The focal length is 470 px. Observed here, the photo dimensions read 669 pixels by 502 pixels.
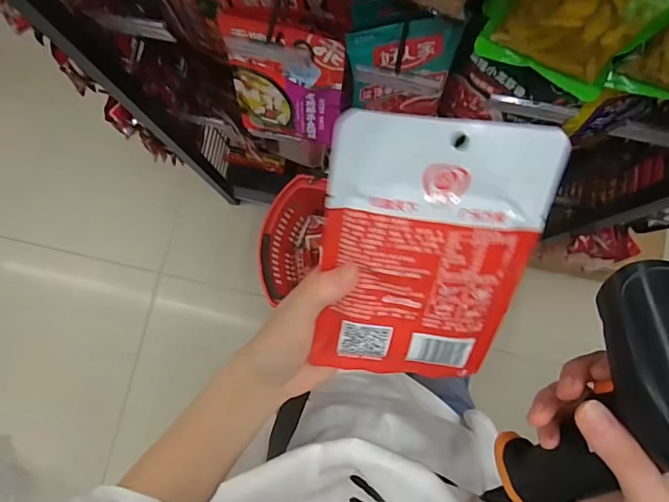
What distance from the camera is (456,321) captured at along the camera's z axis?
27.8 centimetres

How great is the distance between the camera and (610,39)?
1.524 feet

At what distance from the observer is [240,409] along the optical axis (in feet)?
1.069

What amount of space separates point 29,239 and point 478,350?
66.20 inches

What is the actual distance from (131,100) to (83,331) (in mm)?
1061

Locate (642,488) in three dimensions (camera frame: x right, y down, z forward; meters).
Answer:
(0.144, 0.111, 0.219)

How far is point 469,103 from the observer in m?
0.749

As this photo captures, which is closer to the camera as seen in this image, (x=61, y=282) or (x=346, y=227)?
(x=346, y=227)

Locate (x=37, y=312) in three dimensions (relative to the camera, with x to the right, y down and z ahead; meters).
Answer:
(-0.979, 0.204, 1.547)

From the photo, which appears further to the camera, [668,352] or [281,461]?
[281,461]

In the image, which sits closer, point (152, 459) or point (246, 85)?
point (152, 459)

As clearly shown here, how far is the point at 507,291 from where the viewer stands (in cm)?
27.4

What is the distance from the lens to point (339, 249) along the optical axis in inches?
10.13

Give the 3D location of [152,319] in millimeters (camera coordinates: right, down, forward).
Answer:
(-537, 202, 1382)

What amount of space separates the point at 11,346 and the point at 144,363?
500 millimetres

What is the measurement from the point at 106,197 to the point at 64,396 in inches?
25.41

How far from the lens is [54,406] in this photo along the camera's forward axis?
1438 mm

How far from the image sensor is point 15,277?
5.006ft

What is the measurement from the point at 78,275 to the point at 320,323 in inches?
60.59

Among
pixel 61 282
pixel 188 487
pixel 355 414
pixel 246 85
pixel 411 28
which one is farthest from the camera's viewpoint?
pixel 61 282

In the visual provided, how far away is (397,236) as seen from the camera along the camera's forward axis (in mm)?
246

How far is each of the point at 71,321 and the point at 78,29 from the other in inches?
47.68

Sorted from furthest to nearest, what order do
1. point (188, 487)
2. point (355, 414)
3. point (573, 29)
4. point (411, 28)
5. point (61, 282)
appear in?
point (61, 282)
point (411, 28)
point (573, 29)
point (355, 414)
point (188, 487)
